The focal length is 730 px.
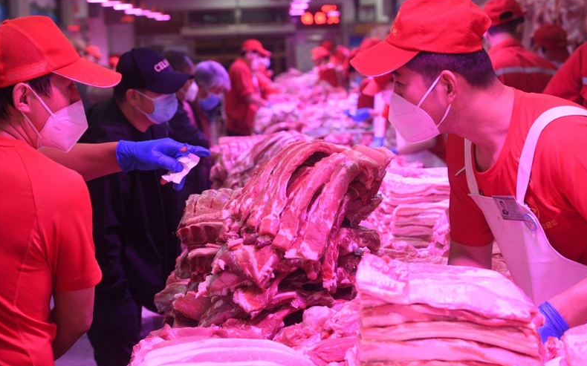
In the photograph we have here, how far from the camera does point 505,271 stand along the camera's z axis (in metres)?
2.85

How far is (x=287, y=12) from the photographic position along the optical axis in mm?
33641

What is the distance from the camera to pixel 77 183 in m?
2.06

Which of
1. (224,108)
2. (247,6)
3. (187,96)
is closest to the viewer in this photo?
(187,96)

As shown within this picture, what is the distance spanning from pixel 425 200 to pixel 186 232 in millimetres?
1664

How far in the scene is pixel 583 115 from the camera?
206 centimetres

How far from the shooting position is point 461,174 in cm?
243

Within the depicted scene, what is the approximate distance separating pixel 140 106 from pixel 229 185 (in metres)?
0.82

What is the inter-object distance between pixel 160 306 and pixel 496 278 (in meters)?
1.43

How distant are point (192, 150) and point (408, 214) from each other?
1289mm

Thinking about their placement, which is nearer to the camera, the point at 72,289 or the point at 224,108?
the point at 72,289

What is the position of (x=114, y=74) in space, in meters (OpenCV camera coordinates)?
(-0.60, -0.36, 2.41)

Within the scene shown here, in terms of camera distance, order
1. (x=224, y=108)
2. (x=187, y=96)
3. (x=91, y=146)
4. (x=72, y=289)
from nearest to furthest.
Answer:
(x=72, y=289), (x=91, y=146), (x=187, y=96), (x=224, y=108)

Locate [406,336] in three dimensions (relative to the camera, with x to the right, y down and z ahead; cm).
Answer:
(24, 33, 156)

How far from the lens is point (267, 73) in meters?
17.2

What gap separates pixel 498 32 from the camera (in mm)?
5757

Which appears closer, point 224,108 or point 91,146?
point 91,146

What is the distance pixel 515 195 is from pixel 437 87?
0.39m

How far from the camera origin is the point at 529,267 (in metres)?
2.24

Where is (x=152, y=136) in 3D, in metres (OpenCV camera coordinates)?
(-0.79, -0.26, 4.10)

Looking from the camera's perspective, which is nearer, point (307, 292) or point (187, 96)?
point (307, 292)

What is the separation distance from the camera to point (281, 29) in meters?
32.3

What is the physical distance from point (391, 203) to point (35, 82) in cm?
218
